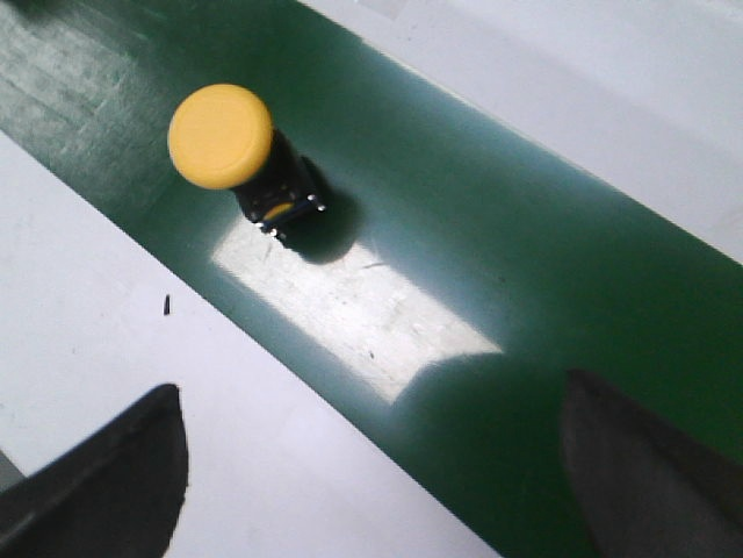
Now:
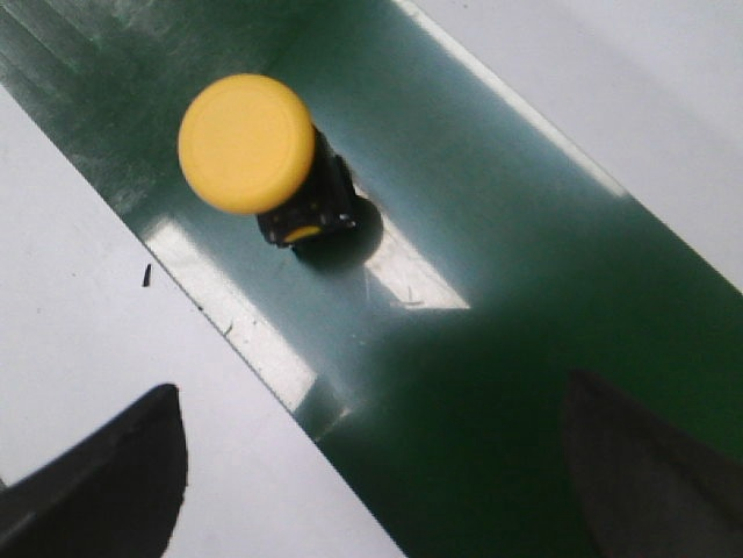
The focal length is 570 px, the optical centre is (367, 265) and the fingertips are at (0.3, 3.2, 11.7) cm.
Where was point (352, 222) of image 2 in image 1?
[321, 205]
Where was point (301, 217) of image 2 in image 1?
[274, 197]
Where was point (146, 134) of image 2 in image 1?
[144, 165]
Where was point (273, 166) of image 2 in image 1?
[240, 149]
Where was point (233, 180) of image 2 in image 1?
[212, 162]
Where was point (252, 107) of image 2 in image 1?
[223, 107]
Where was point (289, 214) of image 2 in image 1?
[265, 197]
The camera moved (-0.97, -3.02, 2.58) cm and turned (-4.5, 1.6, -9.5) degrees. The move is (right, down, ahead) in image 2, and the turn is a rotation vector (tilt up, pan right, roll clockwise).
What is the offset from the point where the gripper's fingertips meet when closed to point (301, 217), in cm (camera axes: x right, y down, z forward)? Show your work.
Match in image 1: (274, 197)
Lens distortion: small
Corrected for the turn = (274, 197) rotated by (4.5, -1.6, 9.5) degrees = (273, 135)
Parallax in y = 135 - 217 = -82 px
Pixels from centre = 135 - 265 = -130 px
Depth = (focal length * move down - pixels from centre * move ahead) / parallax = (570 * (-3.02) - (-130) * 2.58) / (-82) = (-1721.4 - (-335.4)) / (-82) = -1386 / (-82) = 16.9 cm
Right of the camera = (x - centre x) * depth / focal length = (301 - 367) * 16.9 / 570 = -2.0 cm
Down from the camera = (y - centre y) * depth / focal length = (217 - 265) * 16.9 / 570 = -1.4 cm
From the fingertips = (right, down, depth) - fingertips = (-2.0, -1.4, 16.9) - (0.3, 3.2, 11.7) = (-2.3, -4.6, 5.2) cm
Between the fingers? no
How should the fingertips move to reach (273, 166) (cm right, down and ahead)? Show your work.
Match in image 1: (240, 149)
Lens distortion: small
Corrected for the turn = (240, 149) rotated by (4.5, -1.6, 9.5) degrees = (246, 79)
Parallax in y = 79 - 166 = -87 px
Pixels from centre = 79 - 265 = -186 px
Depth = (focal length * move down - pixels from centre * move ahead) / parallax = (570 * (-3.02) - (-186) * 2.58) / (-87) = (-1721.4 - (-479.88)) / (-87) = -1241.52 / (-87) = 14.3 cm
Right of the camera = (x - centre x) * depth / focal length = (273 - 367) * 14.3 / 570 = -2.4 cm
Down from the camera = (y - centre y) * depth / focal length = (166 - 265) * 14.3 / 570 = -2.5 cm
From the fingertips = (right, down, depth) - fingertips = (-2.4, -2.5, 14.3) - (0.3, 3.2, 11.7) = (-2.7, -5.7, 2.6) cm
Between the fingers? no
